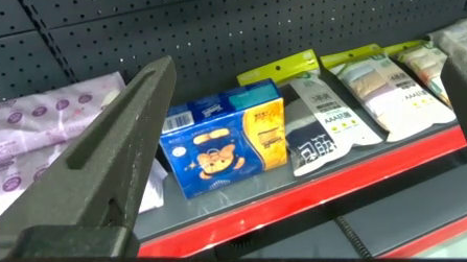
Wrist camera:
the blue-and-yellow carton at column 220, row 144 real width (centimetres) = 15.7
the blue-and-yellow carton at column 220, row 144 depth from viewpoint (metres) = 0.447
